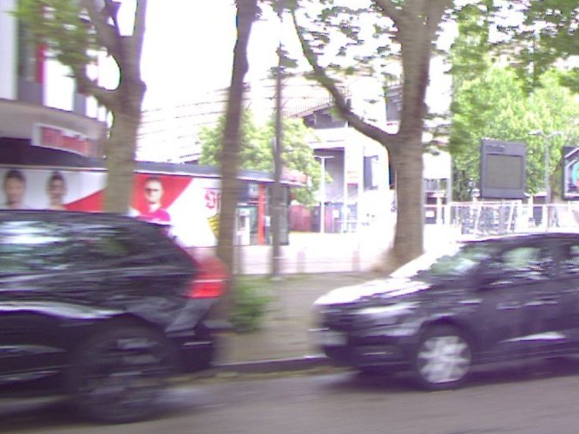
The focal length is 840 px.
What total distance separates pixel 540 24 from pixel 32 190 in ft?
69.5

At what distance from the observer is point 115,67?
56.0ft

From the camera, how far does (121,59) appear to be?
16948 millimetres

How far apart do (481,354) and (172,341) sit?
10.3ft

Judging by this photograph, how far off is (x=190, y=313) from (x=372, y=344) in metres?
1.77

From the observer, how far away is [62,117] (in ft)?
100

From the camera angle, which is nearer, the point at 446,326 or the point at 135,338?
the point at 135,338

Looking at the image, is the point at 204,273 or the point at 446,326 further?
the point at 446,326

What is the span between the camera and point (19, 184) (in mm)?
34859

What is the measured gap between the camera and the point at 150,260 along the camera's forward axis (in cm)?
720

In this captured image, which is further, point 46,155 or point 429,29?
point 46,155

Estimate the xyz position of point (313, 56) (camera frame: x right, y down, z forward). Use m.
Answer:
(0.70, -4.18, 22.95)

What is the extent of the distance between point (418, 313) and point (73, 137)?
23.9m

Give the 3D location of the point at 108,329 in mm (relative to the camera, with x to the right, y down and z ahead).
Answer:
(-1373, 833, 6818)

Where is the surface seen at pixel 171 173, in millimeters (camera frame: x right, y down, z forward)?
(-5227, -1914, 39362)

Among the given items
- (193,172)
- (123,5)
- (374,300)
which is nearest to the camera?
(374,300)

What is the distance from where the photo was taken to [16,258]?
694cm

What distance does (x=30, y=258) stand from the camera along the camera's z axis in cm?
699

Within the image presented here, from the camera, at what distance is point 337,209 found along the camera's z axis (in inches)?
3030

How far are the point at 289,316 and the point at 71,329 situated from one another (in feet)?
17.6

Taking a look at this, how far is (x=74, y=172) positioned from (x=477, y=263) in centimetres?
2998

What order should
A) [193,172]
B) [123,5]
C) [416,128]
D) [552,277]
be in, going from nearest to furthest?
[552,277], [123,5], [416,128], [193,172]

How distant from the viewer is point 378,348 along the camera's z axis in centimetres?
787
